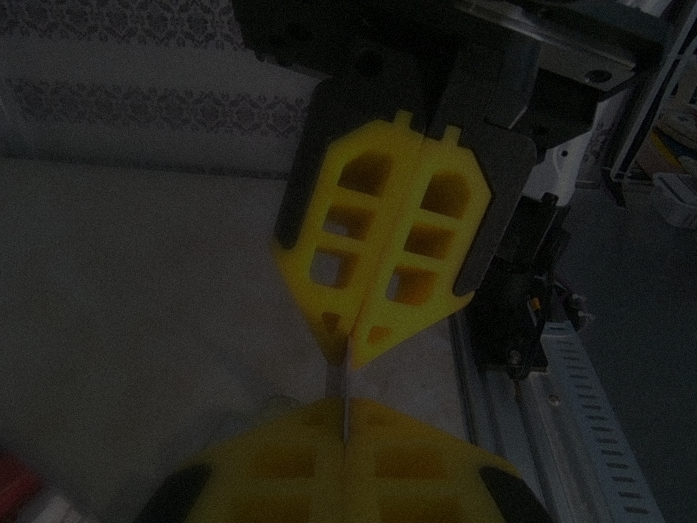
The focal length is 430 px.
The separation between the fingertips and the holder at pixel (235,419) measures 11.8 inches.
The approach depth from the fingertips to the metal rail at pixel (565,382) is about 10.0 inches.
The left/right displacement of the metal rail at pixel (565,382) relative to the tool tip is 8.5 inches to the right.
